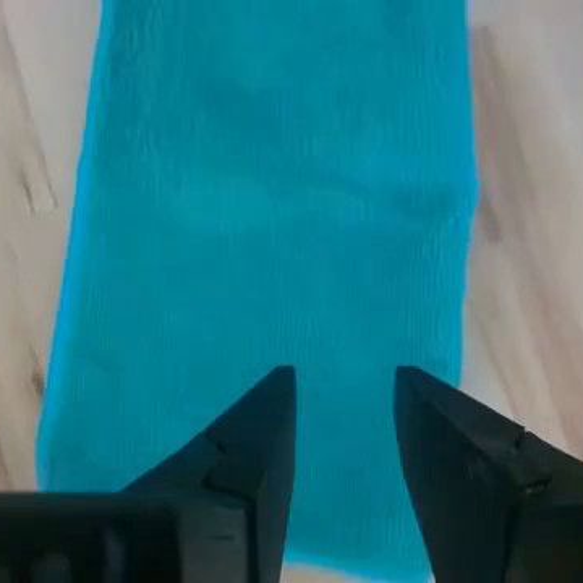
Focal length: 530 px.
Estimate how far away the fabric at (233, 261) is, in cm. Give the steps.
Real size ≈ 16.2 cm
Edge pixels: (72, 238), (461, 295)
Size in pixels = √((461 - 72)² + (295 - 238)²) = 393 px
Distance from the camera = focal length × real size / size in pixels = 530 × 16.2 / 393 = 21.8 cm
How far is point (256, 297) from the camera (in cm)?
21.4
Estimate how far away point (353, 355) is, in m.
0.214
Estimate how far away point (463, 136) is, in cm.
20.8
